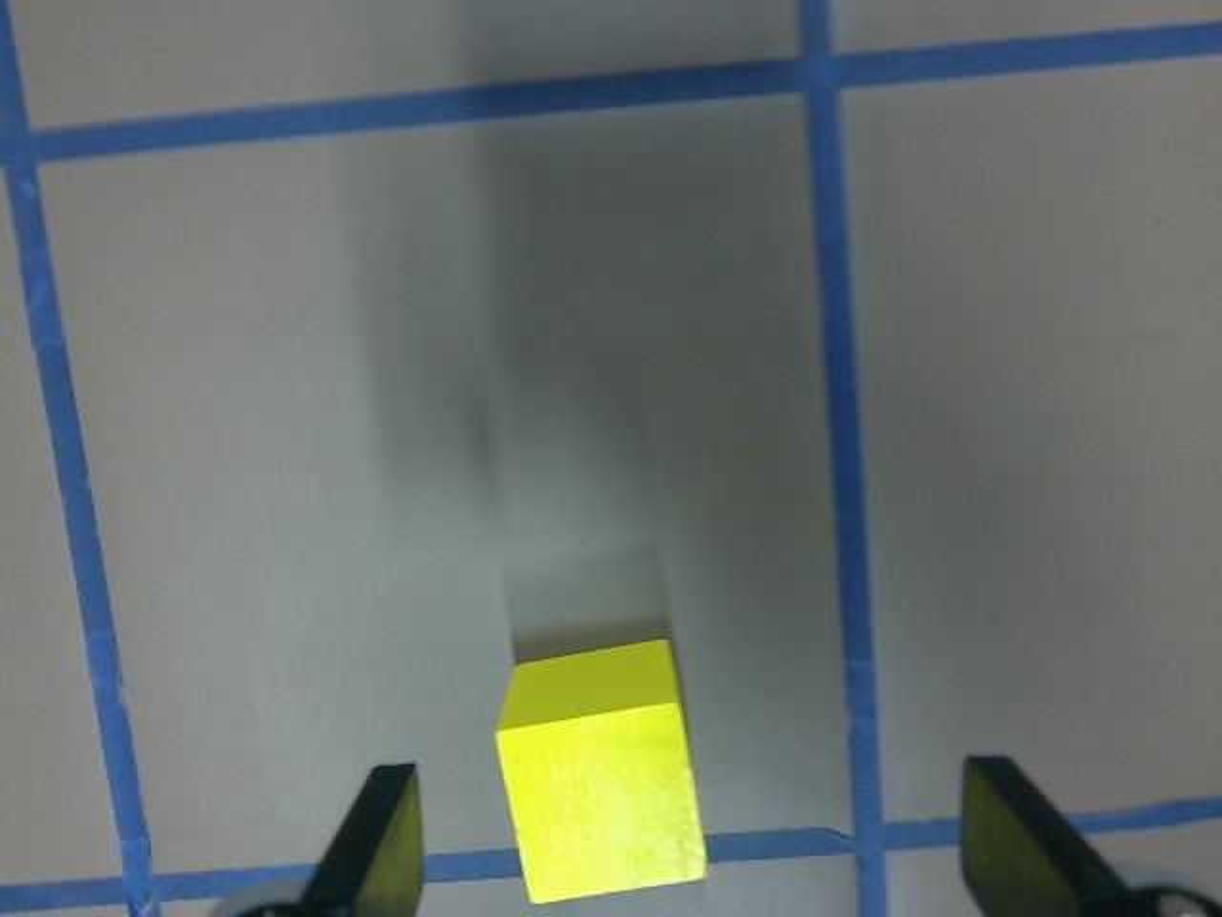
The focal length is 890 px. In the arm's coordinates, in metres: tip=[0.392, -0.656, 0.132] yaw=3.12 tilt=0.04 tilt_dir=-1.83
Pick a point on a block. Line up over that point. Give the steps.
Block: pixel (592, 736)
Spot straight below the gripper: (655, 615)
Offset right in the image ≈ -0.020 m
Offset up in the image ≈ -0.020 m
Image right, in the arm's axes = (cos(yaw), sin(yaw)) = (cos(3.12), sin(3.12)) = (-1.000, 0.022)
Image up, in the arm's axes = (-sin(yaw), cos(yaw)) = (-0.022, -1.000)
Move = offset right × image right + offset up × image up = -0.020 × (-1.000, 0.022) + (-0.020) × (-0.022, -1.000) = (0.020, 0.020) m
Target = tip + move = (0.392, -0.656) + (0.020, 0.020) = (0.412, -0.636) m
Distance to move = √(0.020² + 0.020²) = 0.028 m
Already lined up (within 0.02 m)? 0.028 ≥ 0.02, so no
